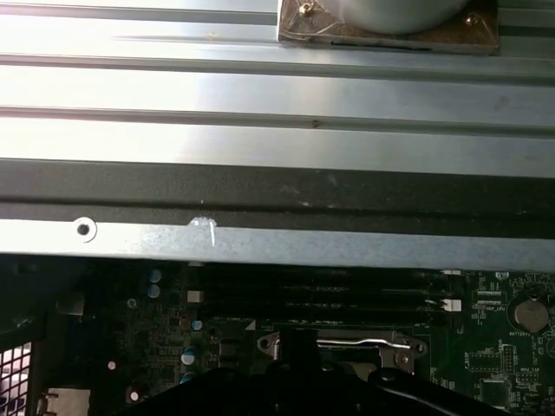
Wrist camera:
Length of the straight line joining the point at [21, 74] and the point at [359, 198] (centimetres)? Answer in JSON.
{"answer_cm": 29.2}
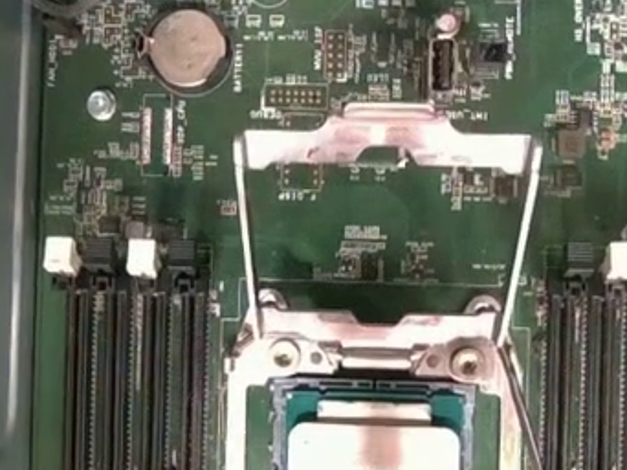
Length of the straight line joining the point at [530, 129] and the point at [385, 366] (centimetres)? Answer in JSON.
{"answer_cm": 7.0}
